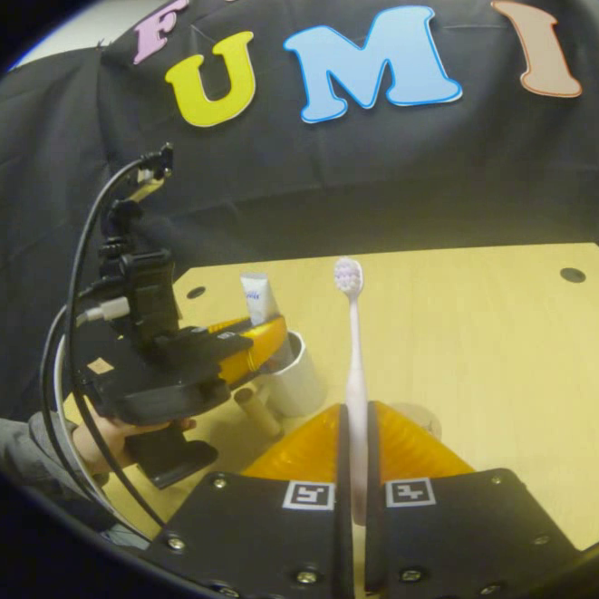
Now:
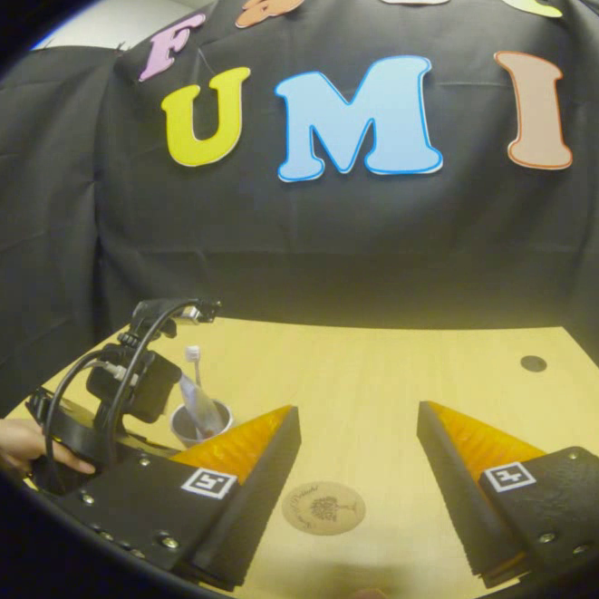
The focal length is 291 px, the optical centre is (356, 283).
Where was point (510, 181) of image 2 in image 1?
[526, 108]
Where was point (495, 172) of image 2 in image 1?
[511, 100]
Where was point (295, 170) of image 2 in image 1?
[319, 111]
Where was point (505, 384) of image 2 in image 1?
[550, 294]
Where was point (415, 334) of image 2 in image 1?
[457, 256]
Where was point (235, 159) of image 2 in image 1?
[253, 112]
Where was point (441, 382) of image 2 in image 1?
[489, 293]
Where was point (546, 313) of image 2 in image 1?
[578, 228]
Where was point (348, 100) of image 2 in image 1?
[360, 45]
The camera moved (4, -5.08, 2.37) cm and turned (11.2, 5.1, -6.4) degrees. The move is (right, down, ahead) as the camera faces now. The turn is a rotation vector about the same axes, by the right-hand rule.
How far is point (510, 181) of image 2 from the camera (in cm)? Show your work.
Same point in image 1: (526, 108)
Lens distortion: too large to triangulate
Depth by eye ≈ 47.9 cm
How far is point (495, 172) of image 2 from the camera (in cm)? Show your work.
Same point in image 1: (511, 100)
Lens distortion: too large to triangulate
Depth by eye ≈ 47.8 cm
